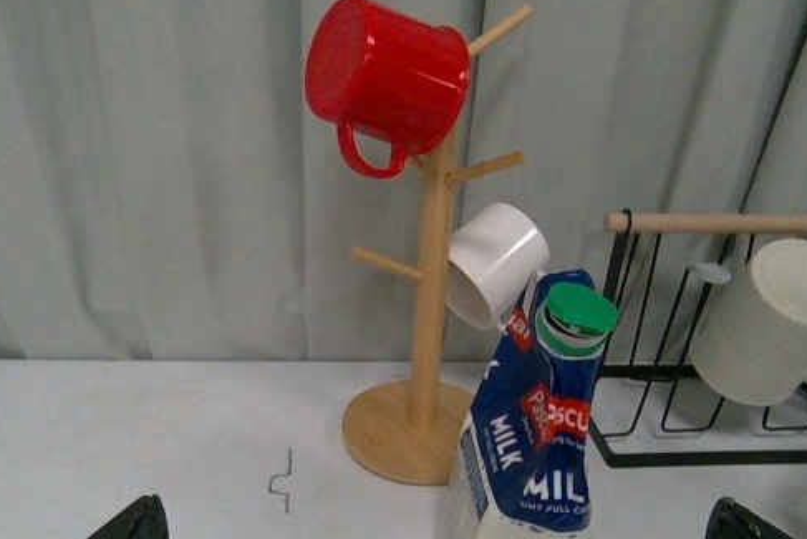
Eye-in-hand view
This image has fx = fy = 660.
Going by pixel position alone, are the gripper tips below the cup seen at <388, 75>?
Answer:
Yep.
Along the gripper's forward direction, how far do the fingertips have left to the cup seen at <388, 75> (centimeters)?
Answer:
About 29.5 cm.
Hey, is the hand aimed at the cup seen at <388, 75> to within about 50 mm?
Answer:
Yep.
